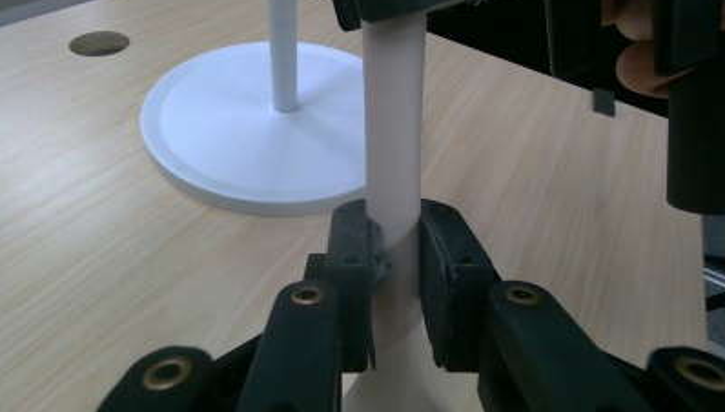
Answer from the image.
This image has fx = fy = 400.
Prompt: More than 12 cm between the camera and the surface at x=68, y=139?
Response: Yes

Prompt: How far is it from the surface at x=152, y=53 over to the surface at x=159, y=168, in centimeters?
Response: 16.2 cm

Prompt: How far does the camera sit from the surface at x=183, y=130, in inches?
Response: 11.0 in

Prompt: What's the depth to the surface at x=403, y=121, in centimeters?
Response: 8.7 cm

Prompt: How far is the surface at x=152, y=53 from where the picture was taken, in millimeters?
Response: 360 mm

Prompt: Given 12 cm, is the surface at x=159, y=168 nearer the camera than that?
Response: No

